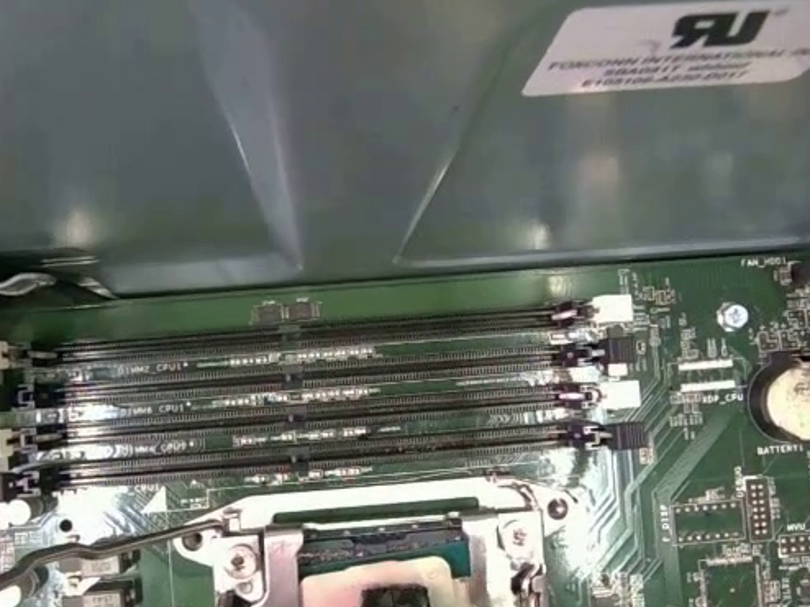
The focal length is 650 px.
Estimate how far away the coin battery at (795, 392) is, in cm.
17.4
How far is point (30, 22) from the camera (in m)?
0.06
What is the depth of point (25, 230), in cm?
11.8
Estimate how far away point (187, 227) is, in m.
0.12
